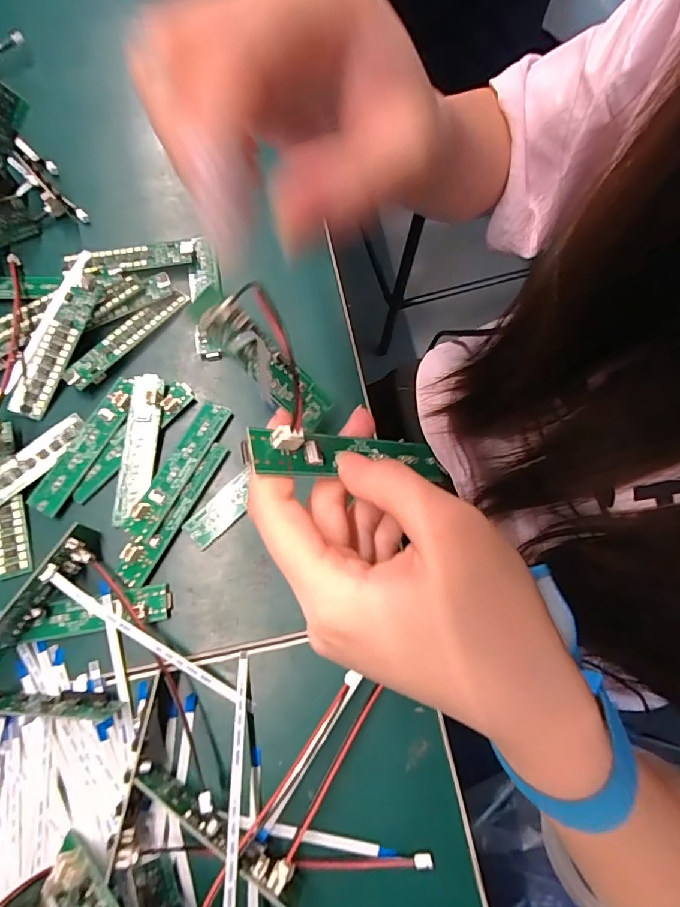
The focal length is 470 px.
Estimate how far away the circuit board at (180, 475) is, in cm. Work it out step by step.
Edges: (220, 405), (131, 539)
Actual size ≈ 8.7 cm
Size in the image = √((220 - 131)² + (539 - 405)²) = 161 px
Distance = focal length · actual size / size in the image = 470 · 8.7 / 161 = 25.4 cm
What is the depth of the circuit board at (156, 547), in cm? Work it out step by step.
Edges: (219, 443), (126, 587)
Actual size ≈ 9.2 cm
Size in the image = √((219 - 126)² + (587 - 443)²) = 171 px
Distance = focal length · actual size / size in the image = 470 · 9.2 / 171 = 25.3 cm
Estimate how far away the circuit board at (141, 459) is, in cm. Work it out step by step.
Edges: (147, 374), (122, 525)
Actual size ≈ 8.4 cm
Size in the image = √((147 - 122)² + (525 - 374)²) = 153 px
Distance = focal length · actual size / size in the image = 470 · 8.4 / 153 = 25.8 cm
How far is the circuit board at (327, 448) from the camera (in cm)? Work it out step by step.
Edges: (241, 449), (440, 468)
Actual size ≈ 7.4 cm
Size in the image = √((440 - 241)² + (468 - 449)²) = 200 px
Distance = focal length · actual size / size in the image = 470 · 7.4 / 200 = 17.4 cm
